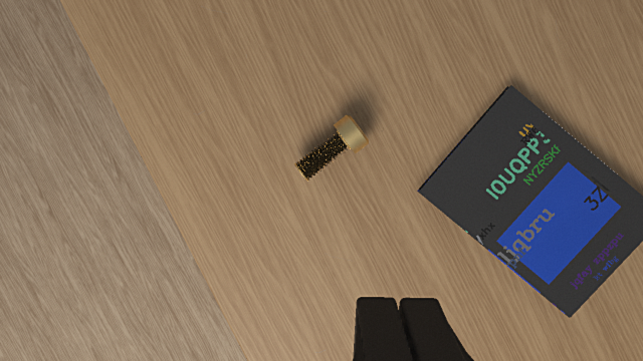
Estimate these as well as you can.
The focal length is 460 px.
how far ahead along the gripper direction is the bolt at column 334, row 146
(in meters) ~0.277m
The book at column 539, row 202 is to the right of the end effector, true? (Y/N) Y
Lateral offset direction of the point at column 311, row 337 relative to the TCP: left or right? Left
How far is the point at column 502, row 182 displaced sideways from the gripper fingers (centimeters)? Right: 13.9cm
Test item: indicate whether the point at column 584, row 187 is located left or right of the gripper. Right
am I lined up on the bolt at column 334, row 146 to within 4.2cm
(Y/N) Y
